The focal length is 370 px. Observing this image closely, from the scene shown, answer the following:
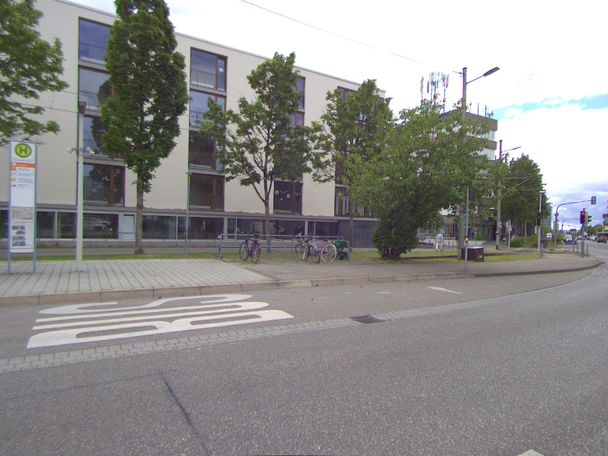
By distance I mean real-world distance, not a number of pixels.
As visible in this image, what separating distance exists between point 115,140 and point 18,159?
24.9ft

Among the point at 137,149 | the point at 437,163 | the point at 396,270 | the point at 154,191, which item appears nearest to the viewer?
the point at 396,270

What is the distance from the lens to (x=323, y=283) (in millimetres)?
9913

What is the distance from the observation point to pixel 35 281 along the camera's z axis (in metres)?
7.68

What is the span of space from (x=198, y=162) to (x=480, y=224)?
57.6m

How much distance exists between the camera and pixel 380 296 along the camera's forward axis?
872 centimetres

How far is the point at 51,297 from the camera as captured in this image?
6.80 m

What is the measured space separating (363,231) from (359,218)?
1.15m

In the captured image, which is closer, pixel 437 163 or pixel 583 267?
pixel 437 163

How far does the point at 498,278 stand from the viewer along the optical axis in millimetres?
12587

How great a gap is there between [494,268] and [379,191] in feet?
17.2

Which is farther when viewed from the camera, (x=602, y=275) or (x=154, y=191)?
(x=154, y=191)

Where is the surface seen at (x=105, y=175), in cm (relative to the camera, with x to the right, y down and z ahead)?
(-1336, -341, 2480)

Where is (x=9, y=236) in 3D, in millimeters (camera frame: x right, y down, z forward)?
(-7057, 183, 8736)

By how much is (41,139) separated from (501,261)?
24873 millimetres

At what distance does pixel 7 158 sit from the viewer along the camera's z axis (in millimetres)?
8683

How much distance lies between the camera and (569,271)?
16.0 meters

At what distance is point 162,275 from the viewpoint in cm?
904

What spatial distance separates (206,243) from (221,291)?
659 inches

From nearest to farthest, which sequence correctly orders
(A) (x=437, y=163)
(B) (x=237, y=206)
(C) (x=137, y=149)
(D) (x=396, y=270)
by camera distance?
1. (D) (x=396, y=270)
2. (A) (x=437, y=163)
3. (C) (x=137, y=149)
4. (B) (x=237, y=206)

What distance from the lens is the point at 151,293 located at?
7679mm

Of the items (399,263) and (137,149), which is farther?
(137,149)

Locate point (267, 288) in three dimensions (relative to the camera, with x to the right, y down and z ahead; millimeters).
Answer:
(-886, 1396, 9006)
